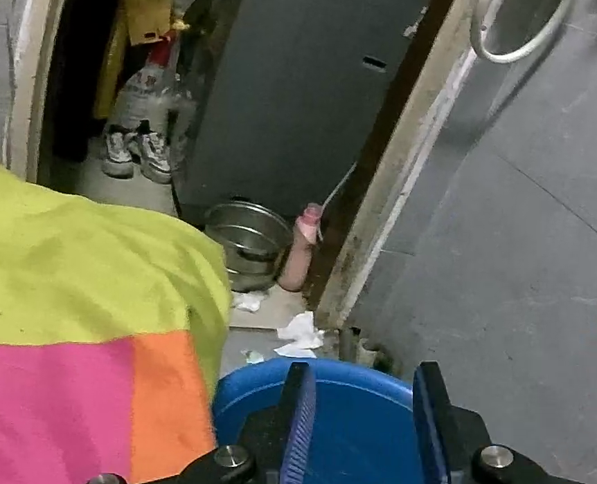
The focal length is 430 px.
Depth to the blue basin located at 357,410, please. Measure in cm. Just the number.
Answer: 35.9
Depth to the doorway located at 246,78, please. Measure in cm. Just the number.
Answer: 97.3
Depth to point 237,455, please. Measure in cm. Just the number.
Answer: 8.1
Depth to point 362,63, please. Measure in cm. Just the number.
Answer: 102.6
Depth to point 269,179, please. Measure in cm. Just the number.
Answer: 114.1
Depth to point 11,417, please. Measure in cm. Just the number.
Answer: 12.7
